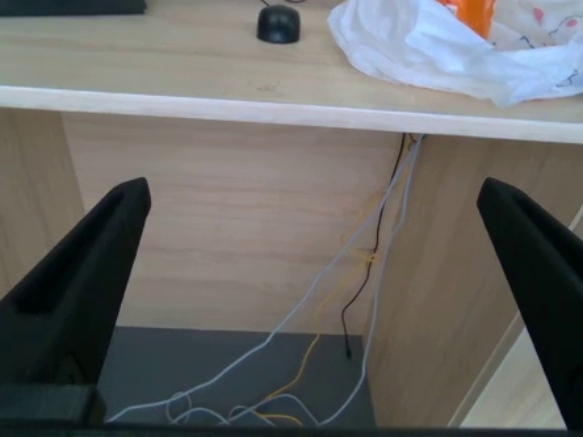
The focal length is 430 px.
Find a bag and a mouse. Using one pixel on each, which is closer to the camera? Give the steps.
Bag: pixel (410, 45), depth ≈ 34.3 cm
Mouse: pixel (279, 21), depth ≈ 48.8 cm
Compare the depths: 34.3 < 48.8
Closer: bag
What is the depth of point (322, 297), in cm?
116.7
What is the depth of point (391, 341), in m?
1.005
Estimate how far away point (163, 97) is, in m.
0.373
